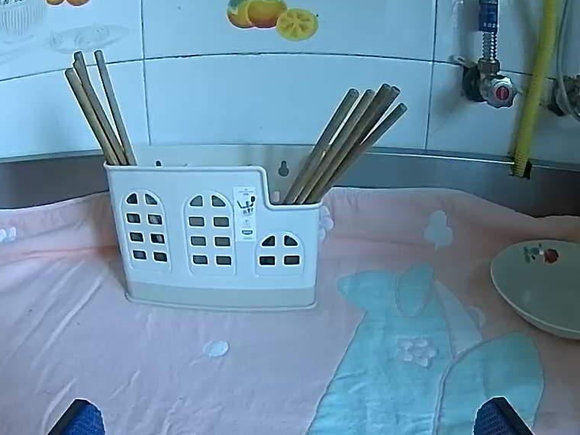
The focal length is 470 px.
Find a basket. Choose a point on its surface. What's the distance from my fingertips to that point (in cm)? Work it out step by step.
Where the fingertips would meet: pixel (289, 403), depth ≈ 12.9 cm
Basket: pixel (204, 238), depth ≈ 41.1 cm
Forward = object depth - fingertip depth = 41.1 - 12.9 = 28.2 cm
Right of the fingertips ≈ -7.3 cm
Down from the fingertips ≈ -6.8 cm
Straight-line distance = √(forward² + right² + down²) = √(28.2² + (-7.3)² + (-6.8)²) = 29.9 cm
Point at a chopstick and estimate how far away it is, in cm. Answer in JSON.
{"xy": [352, 97], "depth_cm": 31.4}
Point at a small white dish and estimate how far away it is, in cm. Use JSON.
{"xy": [568, 289], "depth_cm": 44.9}
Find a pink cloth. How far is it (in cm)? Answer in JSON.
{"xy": [26, 324], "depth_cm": 41.4}
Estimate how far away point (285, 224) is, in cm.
40.5
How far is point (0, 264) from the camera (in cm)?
50.4
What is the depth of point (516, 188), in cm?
51.8
